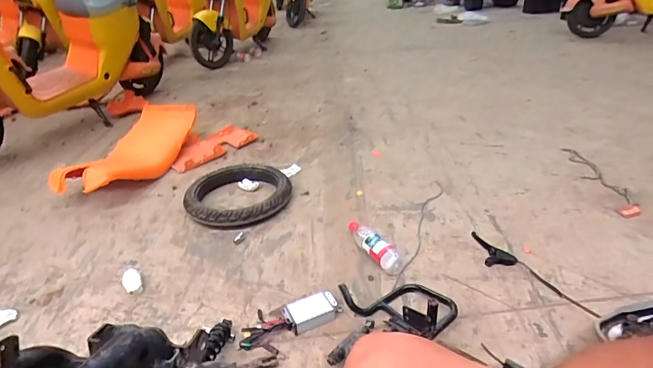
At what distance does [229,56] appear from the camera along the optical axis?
2515mm

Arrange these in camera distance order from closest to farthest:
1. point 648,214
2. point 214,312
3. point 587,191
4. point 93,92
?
point 214,312 < point 648,214 < point 587,191 < point 93,92

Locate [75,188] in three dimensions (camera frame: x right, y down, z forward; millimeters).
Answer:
(-928, 18, 1493)

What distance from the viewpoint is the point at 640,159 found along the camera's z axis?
57.73 inches

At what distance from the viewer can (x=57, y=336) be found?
3.183ft

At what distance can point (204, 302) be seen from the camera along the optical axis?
1.035m

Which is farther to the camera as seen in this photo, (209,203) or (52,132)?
(52,132)

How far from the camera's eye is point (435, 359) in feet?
1.217

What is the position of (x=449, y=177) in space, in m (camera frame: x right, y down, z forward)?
(0.440, -0.021, 1.438)

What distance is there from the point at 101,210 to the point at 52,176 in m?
0.197

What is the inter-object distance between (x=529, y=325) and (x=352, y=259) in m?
0.464

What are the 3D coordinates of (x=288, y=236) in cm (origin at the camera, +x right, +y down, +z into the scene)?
(-11.6, 16.2, 124.2)

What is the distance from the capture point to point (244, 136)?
1.744 meters

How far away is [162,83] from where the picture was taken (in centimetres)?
252.5

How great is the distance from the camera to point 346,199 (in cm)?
139.1

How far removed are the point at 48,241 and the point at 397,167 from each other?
1175 millimetres

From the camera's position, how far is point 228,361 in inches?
35.08

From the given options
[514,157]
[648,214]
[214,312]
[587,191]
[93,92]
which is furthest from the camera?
[93,92]

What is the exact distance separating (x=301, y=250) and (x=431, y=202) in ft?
1.543

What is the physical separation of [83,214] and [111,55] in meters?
0.892

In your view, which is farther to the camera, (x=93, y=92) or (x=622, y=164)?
(x=93, y=92)

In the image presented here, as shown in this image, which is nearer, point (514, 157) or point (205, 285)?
point (205, 285)

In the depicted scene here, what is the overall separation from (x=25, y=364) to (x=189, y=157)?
1.300 m
